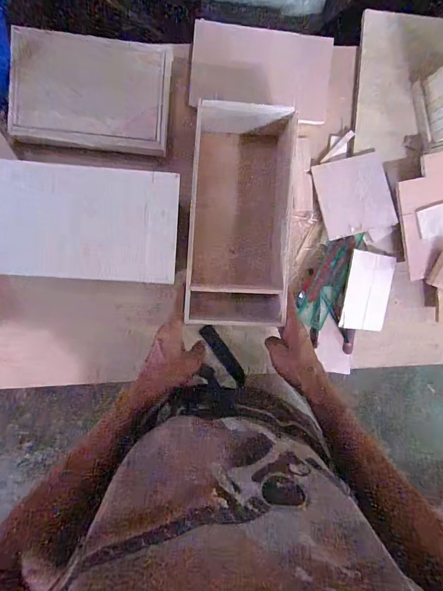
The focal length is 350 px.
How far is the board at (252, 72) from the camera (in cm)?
53.1
